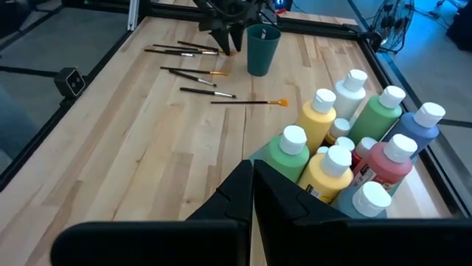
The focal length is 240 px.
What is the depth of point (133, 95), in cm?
52.8
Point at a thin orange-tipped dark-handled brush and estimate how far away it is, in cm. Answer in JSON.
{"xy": [282, 102], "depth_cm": 55.6}
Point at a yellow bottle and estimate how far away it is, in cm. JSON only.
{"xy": [327, 176], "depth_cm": 26.1}
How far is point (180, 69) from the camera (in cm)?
61.2
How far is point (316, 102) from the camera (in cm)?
32.4
